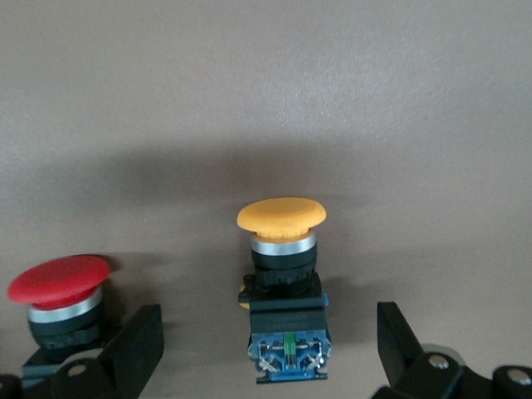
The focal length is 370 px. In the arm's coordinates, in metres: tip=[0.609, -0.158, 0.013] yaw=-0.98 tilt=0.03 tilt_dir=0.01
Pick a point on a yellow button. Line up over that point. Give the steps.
Yellow button: pixel (281, 271)
Spot straight below the gripper: (269, 310)
Offset right in the image ≈ 0.006 m
Offset up in the image ≈ 0.018 m
Image right, in the arm's axes = (cos(yaw), sin(yaw)) = (cos(-0.98), sin(-0.98)) = (0.557, -0.830)
Image up, in the arm's axes = (-sin(yaw), cos(yaw)) = (0.830, 0.557)
Move = offset right × image right + offset up × image up = 0.006 × (0.557, -0.830) + 0.018 × (0.830, 0.557) = (0.018, 0.005) m
Target = tip + move = (0.609, -0.158) + (0.018, 0.005) = (0.627, -0.153) m
Length of the move = √(0.018² + 0.005²) = 0.019 m
Already lined up (within 0.02 m)? 0.019 < 0.02, so yes
